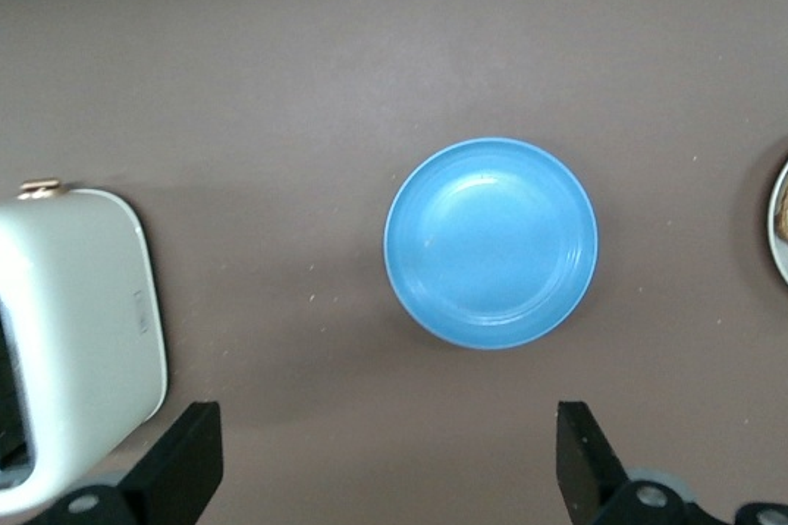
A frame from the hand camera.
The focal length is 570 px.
The arm's lateral step to align the jaws with the white toaster is 25.3 cm to the left.
The camera's distance to the blue plate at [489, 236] comes out to 54.4 cm.
Relative to the end effector, the blue plate falls on the right.
The approach-axis offset between the TCP and the white toaster is 23.3 cm.
